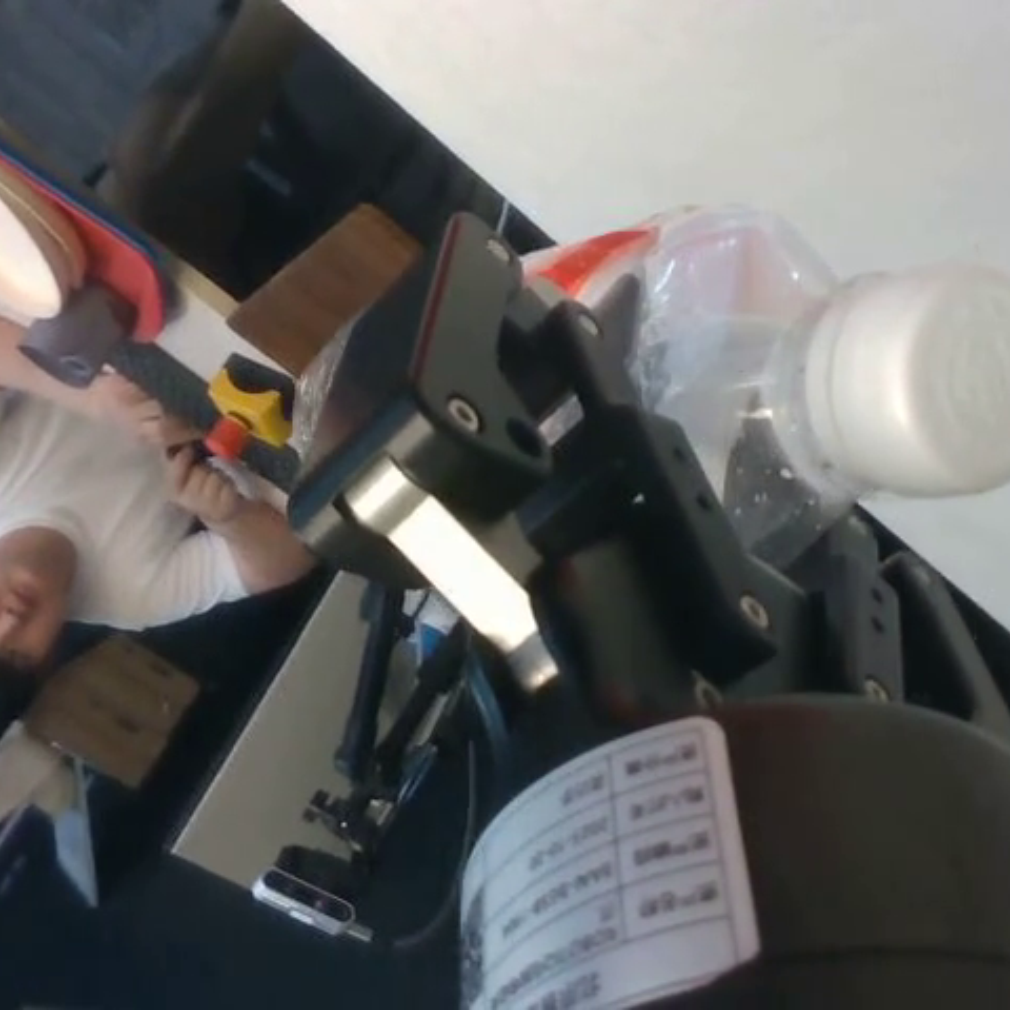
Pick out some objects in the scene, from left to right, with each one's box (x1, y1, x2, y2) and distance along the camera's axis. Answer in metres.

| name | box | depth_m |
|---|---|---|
| brown cardboard box | [25, 635, 200, 787] | 3.599 |
| brown cardboard box | [227, 204, 421, 377] | 1.009 |

